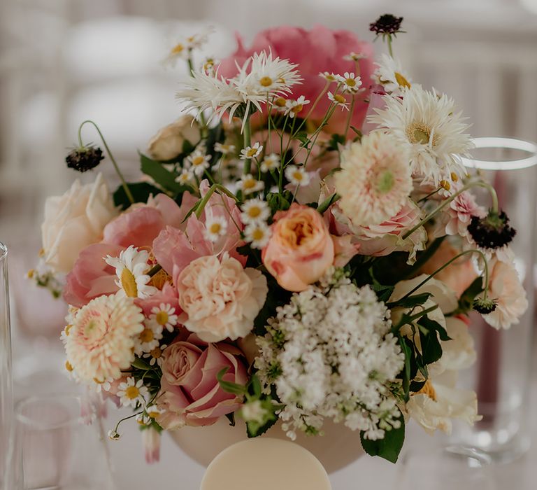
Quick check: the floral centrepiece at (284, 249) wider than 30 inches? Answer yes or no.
No.
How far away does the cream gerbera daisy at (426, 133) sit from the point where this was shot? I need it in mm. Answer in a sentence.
The range from the camera to the cream gerbera daisy at (426, 133) is 840 millimeters.
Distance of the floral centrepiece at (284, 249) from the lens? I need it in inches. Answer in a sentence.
The floral centrepiece at (284, 249) appears at a camera distance of 30.3 inches.
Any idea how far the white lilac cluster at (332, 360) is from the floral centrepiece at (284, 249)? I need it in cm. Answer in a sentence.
Measured in 3D, the distance from the white lilac cluster at (332, 360) to the floral centrepiece at (284, 249) is 8.6 centimeters.
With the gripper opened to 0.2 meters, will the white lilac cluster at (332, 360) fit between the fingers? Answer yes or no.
Yes.
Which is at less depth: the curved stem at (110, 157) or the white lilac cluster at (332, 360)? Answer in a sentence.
From the camera's viewpoint, the closer of the curved stem at (110, 157) and the white lilac cluster at (332, 360) is the white lilac cluster.
